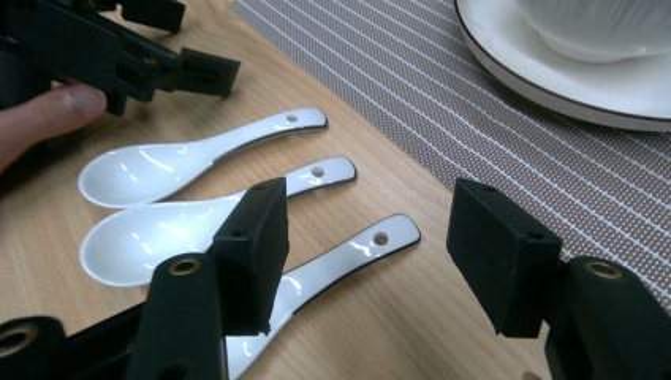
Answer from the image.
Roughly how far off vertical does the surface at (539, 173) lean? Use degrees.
Approximately 89 degrees
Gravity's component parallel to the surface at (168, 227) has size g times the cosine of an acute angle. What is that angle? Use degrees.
Approximately 75 degrees
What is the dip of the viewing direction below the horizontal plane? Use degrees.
Approximately 60 degrees
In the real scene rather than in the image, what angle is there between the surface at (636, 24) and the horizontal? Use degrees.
Approximately 80 degrees
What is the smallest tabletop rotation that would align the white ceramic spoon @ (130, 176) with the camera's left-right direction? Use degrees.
Approximately 21 degrees
